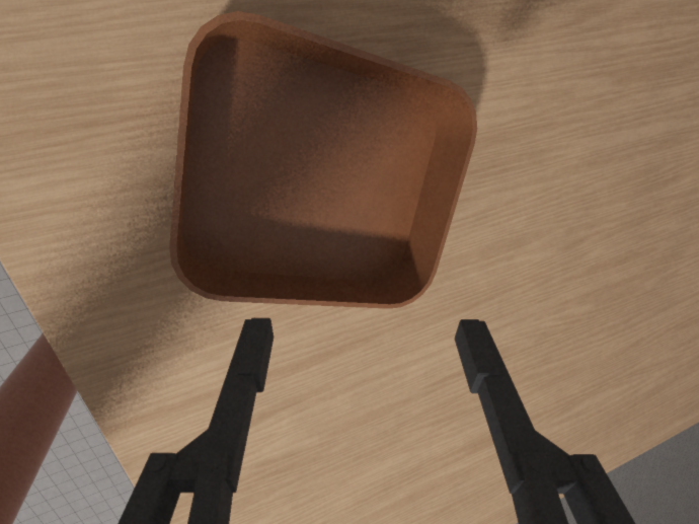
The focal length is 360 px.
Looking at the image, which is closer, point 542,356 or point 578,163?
point 578,163

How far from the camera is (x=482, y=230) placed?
33.7 centimetres

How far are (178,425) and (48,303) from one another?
0.14m

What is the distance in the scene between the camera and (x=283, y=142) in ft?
0.81

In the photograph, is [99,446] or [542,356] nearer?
[542,356]

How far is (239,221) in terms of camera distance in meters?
0.26

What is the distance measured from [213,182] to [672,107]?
44.8 centimetres

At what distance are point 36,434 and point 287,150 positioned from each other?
481 mm

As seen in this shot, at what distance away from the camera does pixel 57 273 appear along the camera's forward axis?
22.9cm

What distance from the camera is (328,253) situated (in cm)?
28.7

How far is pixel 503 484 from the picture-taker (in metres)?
0.51

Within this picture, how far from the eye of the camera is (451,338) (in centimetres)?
37.2

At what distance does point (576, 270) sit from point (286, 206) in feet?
1.09

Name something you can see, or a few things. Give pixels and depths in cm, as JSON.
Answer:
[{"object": "tray", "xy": [312, 169], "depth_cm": 26.0}]

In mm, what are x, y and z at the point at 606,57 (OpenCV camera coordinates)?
(225, -180, 318)

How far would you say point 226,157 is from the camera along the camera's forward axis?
0.24 meters

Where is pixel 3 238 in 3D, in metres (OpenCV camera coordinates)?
(-0.208, -0.014, 0.213)

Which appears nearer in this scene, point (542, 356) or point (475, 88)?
point (475, 88)
